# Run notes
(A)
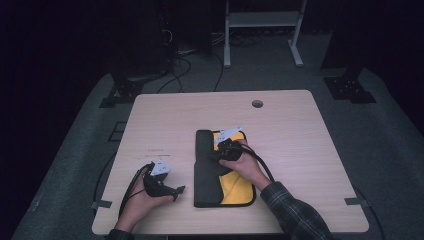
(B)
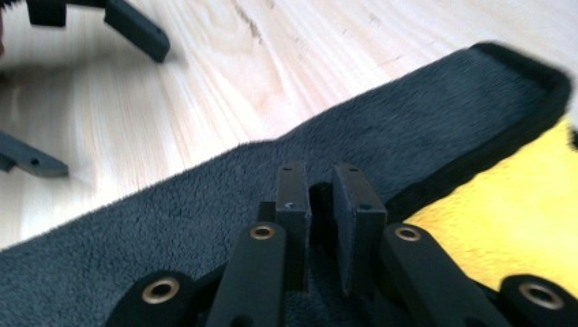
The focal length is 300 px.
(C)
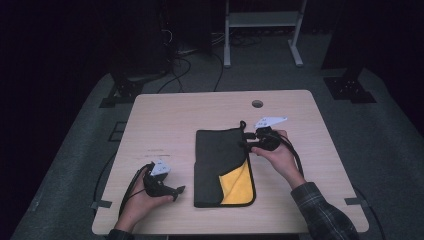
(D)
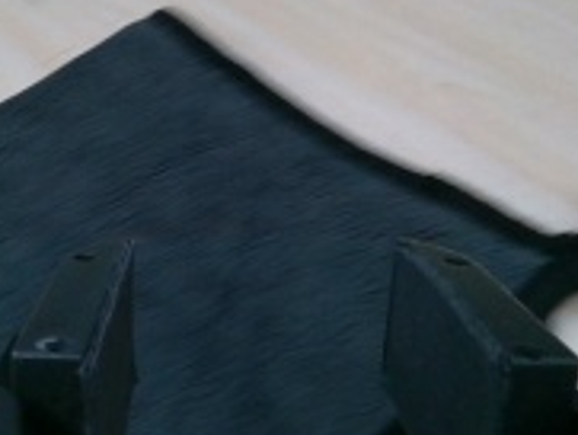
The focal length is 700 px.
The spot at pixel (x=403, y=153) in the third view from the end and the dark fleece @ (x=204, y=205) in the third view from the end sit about 9.4 cm from each other.
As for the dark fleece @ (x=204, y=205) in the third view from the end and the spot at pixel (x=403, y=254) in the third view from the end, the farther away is the dark fleece @ (x=204, y=205) in the third view from the end.
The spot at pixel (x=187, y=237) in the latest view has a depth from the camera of 21.0 cm.
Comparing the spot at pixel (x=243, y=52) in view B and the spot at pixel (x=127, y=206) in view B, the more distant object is the spot at pixel (x=243, y=52) in view B.
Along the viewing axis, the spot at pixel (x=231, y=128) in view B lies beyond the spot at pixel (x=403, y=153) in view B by 3.0 cm.
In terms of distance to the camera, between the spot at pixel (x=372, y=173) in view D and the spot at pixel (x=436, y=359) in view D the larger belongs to the spot at pixel (x=372, y=173) in view D.
